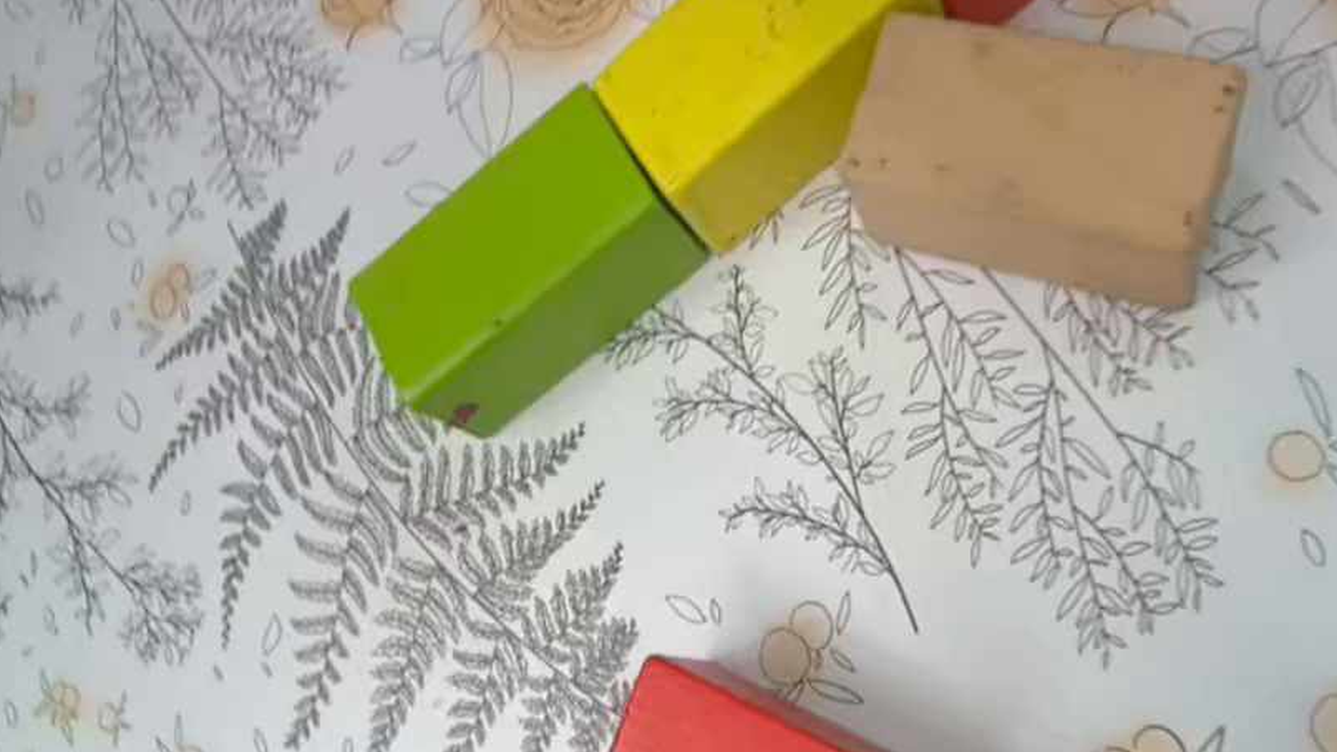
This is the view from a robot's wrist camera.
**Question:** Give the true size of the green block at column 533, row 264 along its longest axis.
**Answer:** 6.3 centimetres

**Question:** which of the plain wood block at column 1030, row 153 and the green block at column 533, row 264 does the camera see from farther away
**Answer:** The green block

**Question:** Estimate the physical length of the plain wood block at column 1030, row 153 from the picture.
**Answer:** 6.2 centimetres

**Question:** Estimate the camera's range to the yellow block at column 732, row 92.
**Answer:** 21.0 centimetres

